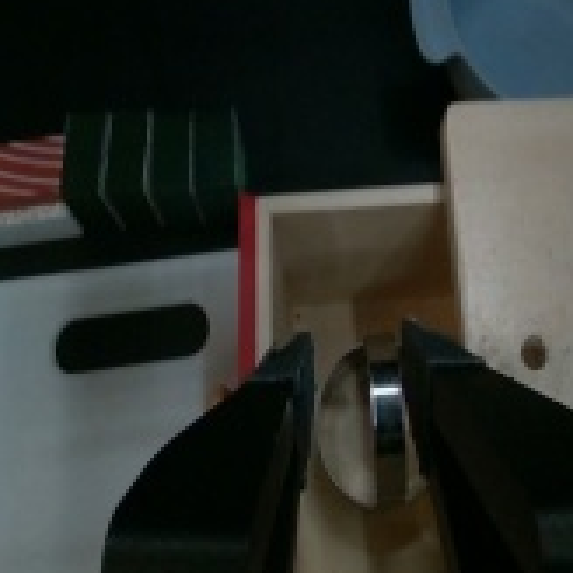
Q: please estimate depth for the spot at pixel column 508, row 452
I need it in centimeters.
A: 8 centimetres
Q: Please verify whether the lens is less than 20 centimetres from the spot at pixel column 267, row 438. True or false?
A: true
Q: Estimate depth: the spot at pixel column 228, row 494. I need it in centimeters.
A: 8 centimetres
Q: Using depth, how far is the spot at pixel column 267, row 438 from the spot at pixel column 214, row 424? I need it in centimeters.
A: 1 centimetre
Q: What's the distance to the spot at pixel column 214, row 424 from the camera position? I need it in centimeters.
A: 10 centimetres
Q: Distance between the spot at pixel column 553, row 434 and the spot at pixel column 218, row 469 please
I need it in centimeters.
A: 5 centimetres
